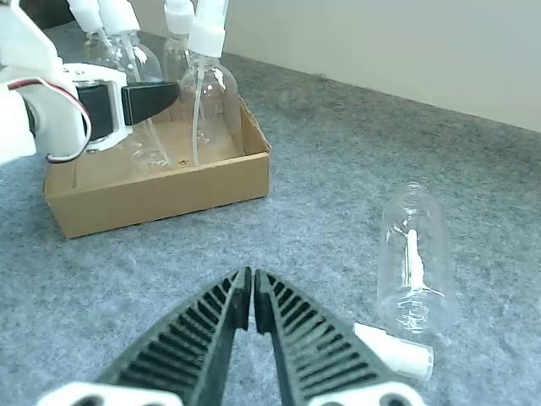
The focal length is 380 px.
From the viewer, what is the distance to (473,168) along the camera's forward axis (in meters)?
0.332

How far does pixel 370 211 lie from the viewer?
29.3 cm

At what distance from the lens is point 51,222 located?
28.2 centimetres

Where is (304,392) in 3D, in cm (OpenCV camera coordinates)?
(0.5, 3.9, 7.8)

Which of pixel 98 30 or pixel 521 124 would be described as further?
pixel 521 124

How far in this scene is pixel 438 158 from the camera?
0.343 metres

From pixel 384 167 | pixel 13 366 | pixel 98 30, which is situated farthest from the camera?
pixel 384 167

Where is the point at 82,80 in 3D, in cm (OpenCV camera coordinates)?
(-11.0, -6.8, 21.3)

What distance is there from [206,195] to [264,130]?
126 mm

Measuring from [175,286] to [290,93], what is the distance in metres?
0.280

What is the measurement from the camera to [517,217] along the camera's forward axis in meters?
0.286

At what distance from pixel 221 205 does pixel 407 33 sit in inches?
10.54

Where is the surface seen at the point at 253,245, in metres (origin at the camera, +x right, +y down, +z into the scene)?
(-0.019, 0.030, 0.266)

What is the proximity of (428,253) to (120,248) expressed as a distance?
21.2 centimetres

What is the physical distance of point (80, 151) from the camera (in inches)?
8.56

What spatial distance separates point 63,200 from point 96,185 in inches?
0.86

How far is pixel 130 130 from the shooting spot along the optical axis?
245 millimetres

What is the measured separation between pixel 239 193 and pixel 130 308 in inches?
4.35

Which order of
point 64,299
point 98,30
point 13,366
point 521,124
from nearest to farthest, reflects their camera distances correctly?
point 13,366 → point 64,299 → point 98,30 → point 521,124

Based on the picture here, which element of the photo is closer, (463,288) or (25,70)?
(25,70)

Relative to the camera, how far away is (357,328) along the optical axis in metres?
0.199

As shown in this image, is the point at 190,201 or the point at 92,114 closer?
the point at 92,114

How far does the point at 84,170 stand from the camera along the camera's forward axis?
326mm
